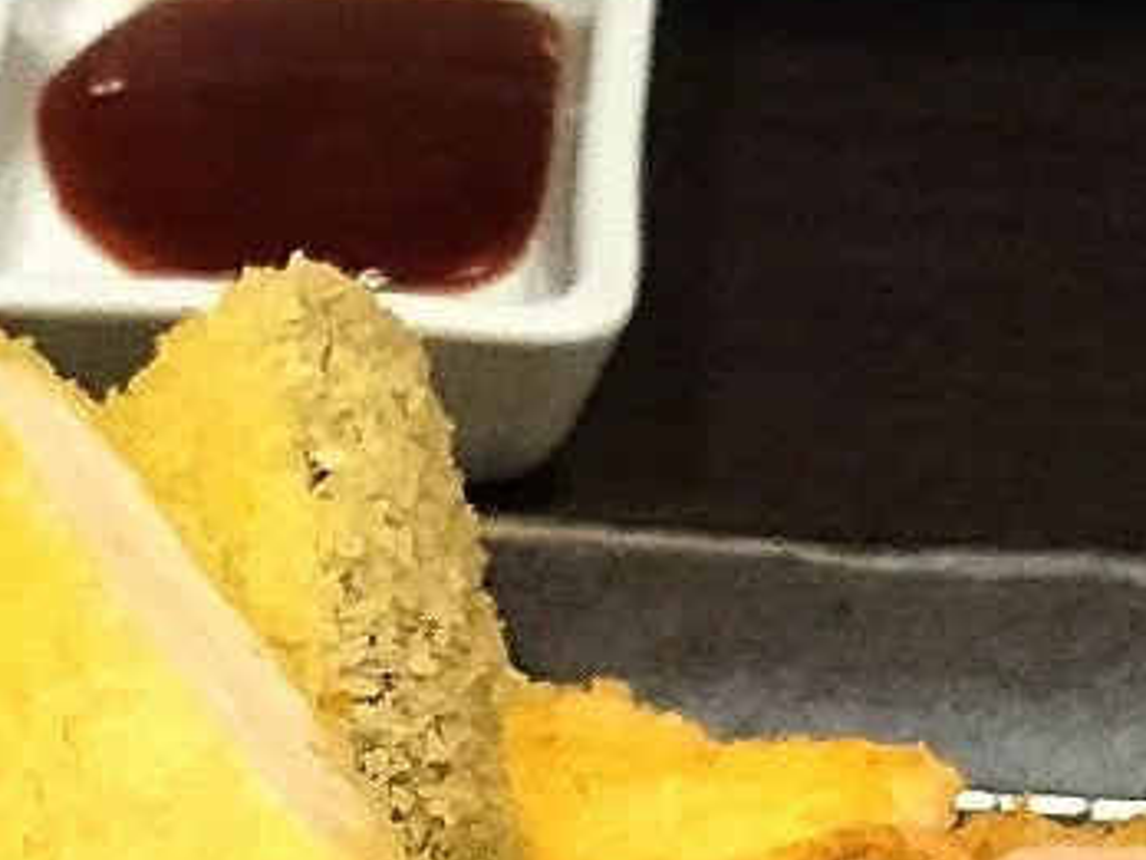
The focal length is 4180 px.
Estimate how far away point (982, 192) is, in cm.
43.8
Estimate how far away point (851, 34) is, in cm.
45.7
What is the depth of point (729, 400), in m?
0.419
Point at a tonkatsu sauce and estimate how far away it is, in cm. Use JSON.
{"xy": [311, 130], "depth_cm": 42.7}
